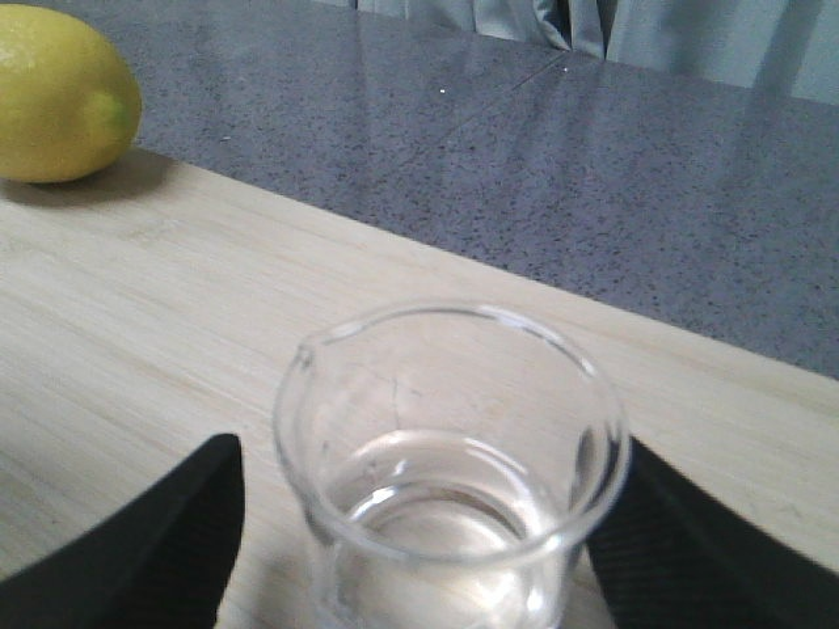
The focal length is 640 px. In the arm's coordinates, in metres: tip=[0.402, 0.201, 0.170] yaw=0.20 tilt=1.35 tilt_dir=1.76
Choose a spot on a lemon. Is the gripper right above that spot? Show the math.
Lemon: at (71, 105)
Spot straight below the gripper: (427, 475)
Gap right in the picture ≈ -0.120 m
Gap up in the picture ≈ 0.147 m
Picture right, in the arm's axes = (cos(yaw), sin(yaw)) = (cos(0.20), sin(0.20)) = (0.980, 0.199)
Picture up, in the arm's axes = (-sin(yaw), cos(yaw)) = (-0.199, 0.980)
Move = gap right × picture right + gap up × picture up = -0.120 × (0.980, 0.199) + 0.147 × (-0.199, 0.980) = (-0.147, 0.120) m
Goal = tip + move = (0.402, 0.201) + (-0.147, 0.120) = (0.255, 0.321) m
Distance to move = √((-0.147)² + 0.120²) = 0.190 m
Lined up (within 0.02 m)? 0.190 ≥ 0.02, so no
